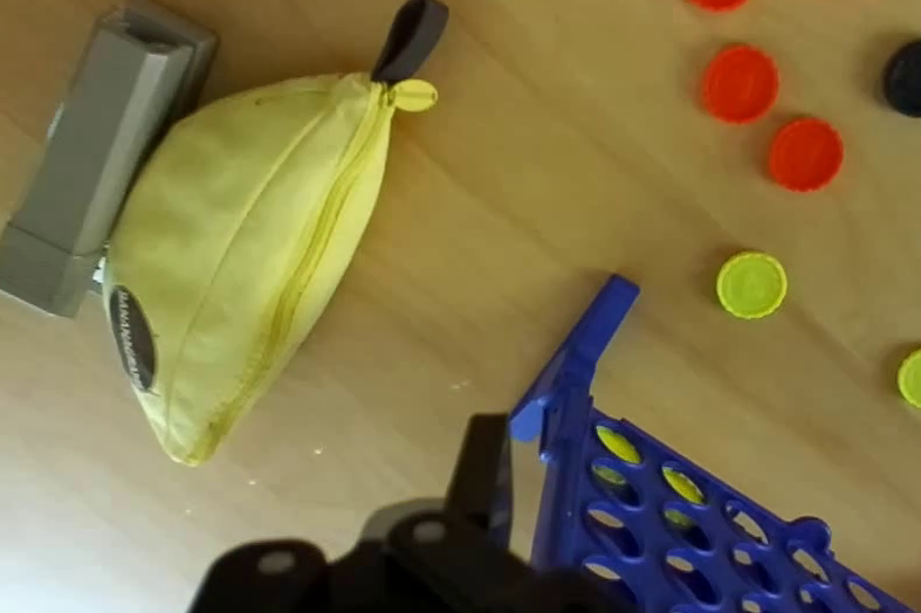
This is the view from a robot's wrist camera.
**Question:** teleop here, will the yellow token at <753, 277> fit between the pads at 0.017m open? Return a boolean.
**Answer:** False

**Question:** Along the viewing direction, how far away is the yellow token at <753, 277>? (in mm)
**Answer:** Roughly 394mm from the viewpoint.

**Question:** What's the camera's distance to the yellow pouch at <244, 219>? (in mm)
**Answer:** Around 350mm.

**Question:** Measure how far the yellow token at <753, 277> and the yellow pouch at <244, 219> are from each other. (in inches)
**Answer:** approx 8.7in

